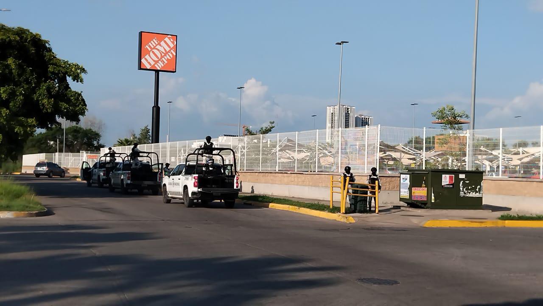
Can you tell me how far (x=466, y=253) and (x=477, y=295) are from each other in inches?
162

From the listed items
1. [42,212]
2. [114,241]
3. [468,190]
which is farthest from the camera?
[468,190]

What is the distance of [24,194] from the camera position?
2031cm

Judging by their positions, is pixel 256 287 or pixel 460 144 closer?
pixel 256 287

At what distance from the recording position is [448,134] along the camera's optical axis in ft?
75.7

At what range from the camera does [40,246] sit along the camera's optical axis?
10594 mm

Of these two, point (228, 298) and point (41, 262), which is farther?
point (41, 262)

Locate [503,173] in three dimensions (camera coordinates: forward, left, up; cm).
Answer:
(2136, -880, -78)

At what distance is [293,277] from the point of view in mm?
8320

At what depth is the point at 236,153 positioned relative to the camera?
3500 cm

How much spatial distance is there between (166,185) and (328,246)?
1333 centimetres

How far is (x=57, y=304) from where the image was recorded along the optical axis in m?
6.40

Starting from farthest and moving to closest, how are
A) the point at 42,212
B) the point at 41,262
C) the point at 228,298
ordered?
the point at 42,212 → the point at 41,262 → the point at 228,298

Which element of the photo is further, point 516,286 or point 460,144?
point 460,144

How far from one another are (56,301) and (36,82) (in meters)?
20.0

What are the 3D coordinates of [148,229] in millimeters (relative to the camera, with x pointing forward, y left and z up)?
(14117, 3081, -1910)

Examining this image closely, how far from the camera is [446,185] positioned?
20.1 m

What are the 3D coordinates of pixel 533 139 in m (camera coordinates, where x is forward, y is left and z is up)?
(20.20, -9.40, 0.48)

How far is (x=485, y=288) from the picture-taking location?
25.8 ft

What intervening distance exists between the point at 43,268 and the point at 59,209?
37.7 ft

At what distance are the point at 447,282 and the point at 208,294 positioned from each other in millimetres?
3541

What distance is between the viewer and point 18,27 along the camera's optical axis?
24375 mm

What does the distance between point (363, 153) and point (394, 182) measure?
5.88ft
